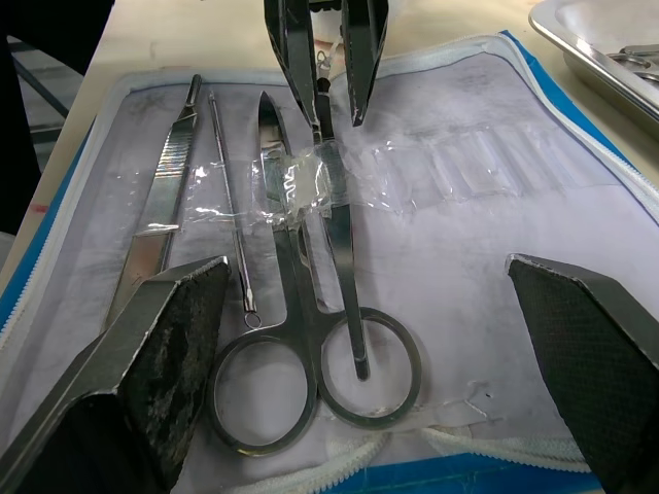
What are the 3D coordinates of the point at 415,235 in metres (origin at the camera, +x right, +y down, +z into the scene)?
(0.024, -0.003, 0.111)

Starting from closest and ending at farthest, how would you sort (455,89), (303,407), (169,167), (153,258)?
1. (303,407)
2. (153,258)
3. (169,167)
4. (455,89)

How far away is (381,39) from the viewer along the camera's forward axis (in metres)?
0.13

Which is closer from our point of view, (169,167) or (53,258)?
(53,258)

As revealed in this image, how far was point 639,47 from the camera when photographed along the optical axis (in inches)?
7.39

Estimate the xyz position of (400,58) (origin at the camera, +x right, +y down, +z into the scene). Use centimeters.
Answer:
(3.1, -8.0, 17.0)

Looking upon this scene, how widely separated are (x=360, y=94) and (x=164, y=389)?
0.337 ft

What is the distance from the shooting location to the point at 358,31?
0.12 metres

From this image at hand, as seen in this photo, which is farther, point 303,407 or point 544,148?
point 544,148

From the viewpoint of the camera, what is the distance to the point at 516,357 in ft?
0.29

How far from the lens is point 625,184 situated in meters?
0.12

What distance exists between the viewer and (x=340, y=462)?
0.246 feet

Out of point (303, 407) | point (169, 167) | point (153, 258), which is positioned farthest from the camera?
point (169, 167)

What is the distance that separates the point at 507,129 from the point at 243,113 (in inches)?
3.80

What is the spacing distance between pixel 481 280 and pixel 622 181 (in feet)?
0.20

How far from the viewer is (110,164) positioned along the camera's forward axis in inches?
5.15

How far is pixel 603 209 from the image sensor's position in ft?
0.38

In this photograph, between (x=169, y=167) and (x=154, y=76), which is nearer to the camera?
(x=169, y=167)

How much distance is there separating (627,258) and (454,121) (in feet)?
0.24

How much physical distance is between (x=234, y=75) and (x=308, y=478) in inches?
6.01

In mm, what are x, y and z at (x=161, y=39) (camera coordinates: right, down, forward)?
(-97, -119, 231)

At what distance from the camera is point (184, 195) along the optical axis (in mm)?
122

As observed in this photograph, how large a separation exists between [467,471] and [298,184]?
0.09m
